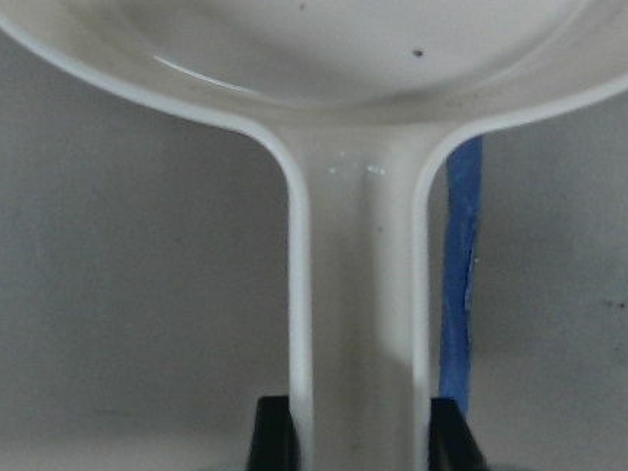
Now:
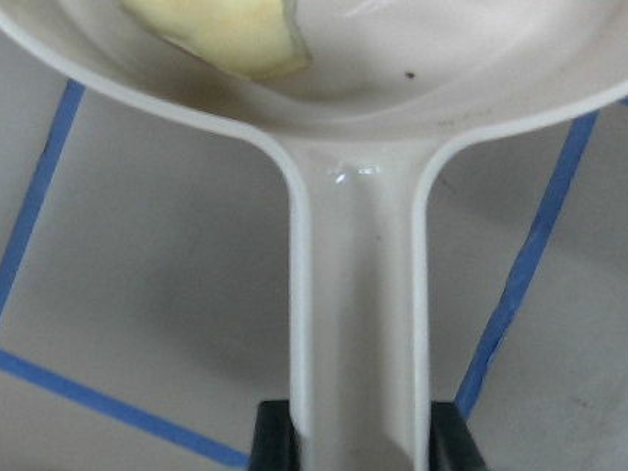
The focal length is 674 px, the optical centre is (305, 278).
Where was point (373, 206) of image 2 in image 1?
moved
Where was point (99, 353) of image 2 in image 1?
out of view
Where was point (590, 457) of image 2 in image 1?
[624, 364]
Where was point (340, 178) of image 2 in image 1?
moved
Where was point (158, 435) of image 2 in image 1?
out of view
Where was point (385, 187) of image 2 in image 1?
moved
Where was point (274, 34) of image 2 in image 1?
out of view
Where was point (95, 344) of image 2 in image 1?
out of view
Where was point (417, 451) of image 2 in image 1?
moved
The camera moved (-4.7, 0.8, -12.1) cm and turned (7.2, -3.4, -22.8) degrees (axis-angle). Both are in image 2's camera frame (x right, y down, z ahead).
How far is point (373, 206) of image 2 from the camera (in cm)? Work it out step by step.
In image 1: it moved, so can't triangulate
Depth ≈ 15.0 cm
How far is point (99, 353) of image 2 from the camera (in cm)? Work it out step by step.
In image 1: out of view, so can't triangulate
Depth ≈ 34.0 cm
